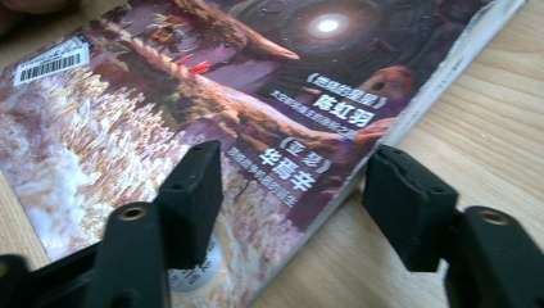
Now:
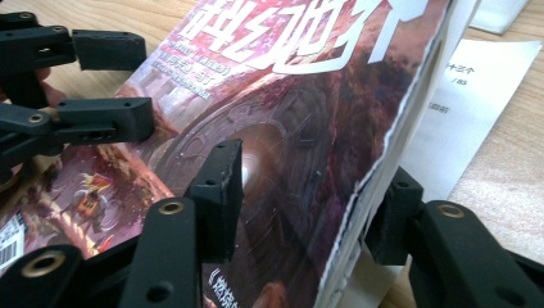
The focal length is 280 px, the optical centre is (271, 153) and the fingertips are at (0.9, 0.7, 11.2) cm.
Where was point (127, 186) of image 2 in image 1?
[206, 25]
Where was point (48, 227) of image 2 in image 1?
[117, 46]
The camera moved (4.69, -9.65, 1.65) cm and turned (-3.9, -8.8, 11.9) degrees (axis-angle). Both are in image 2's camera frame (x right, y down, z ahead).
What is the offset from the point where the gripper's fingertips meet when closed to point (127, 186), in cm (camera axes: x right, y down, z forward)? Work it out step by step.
Match in image 1: (206, 25)
Lens distortion: small
Corrected for the turn = (206, 25) rotated by (3.9, 8.8, -11.9) degrees = (222, 18)
Disparity in y = 18 - 186 = -168 px
Pixels from centre = 18 - 153 = -135 px
Depth = (focal length * move down - pixels from centre * move ahead) / disparity = (280 * (-9.65) - (-135) * 1.65) / (-168) = (-2702 - (-222.75)) / (-168) = -2479.25 / (-168) = 14.8 cm
Right of the camera = (x - centre x) * depth / focal length = (127 - 271) * 14.8 / 280 = -7.6 cm
Down from the camera = (y - centre y) * depth / focal length = (186 - 153) * 14.8 / 280 = 1.7 cm
Offset = (right, down, depth) - fingertips = (-7.6, 1.7, 14.8) - (0.9, 0.7, 11.2) = (-8.5, 1.0, 3.6) cm
Between the fingers? no
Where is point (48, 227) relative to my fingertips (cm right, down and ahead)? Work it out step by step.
Match in image 1: (117, 46)
Lens distortion: small
Corrected for the turn = (117, 46) rotated by (3.9, 8.8, -11.9) degrees = (147, 61)
Disparity in y = 61 - 227 = -166 px
Pixels from centre = 61 - 153 = -92 px
Depth = (focal length * move down - pixels from centre * move ahead) / disparity = (280 * (-9.65) - (-92) * 1.65) / (-166) = (-2702 - (-151.8)) / (-166) = -2550.2 / (-166) = 15.4 cm
Right of the camera = (x - centre x) * depth / focal length = (48 - 271) * 15.4 / 280 = -12.3 cm
Down from the camera = (y - centre y) * depth / focal length = (227 - 153) * 15.4 / 280 = 4.1 cm
Offset = (right, down, depth) - fingertips = (-12.3, 4.1, 15.4) - (0.9, 0.7, 11.2) = (-13.2, 3.4, 4.2) cm
Between the fingers? no
